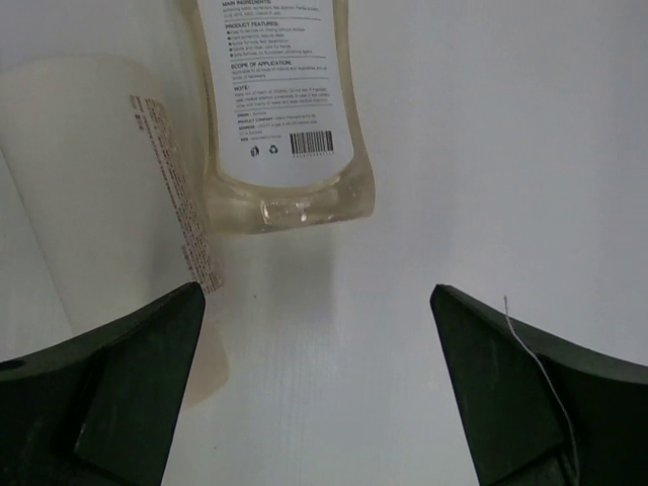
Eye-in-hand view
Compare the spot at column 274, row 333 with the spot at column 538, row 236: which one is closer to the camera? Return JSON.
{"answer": "spot at column 274, row 333"}
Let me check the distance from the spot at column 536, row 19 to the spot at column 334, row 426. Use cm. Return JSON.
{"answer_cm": 31.1}
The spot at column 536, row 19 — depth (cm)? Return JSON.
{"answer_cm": 27.7}
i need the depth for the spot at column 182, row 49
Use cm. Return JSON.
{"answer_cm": 22.1}
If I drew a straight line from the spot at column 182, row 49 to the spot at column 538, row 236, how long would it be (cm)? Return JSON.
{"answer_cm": 26.1}
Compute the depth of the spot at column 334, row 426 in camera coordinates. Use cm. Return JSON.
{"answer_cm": 24.6}
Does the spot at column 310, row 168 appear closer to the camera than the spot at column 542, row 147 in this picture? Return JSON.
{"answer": true}
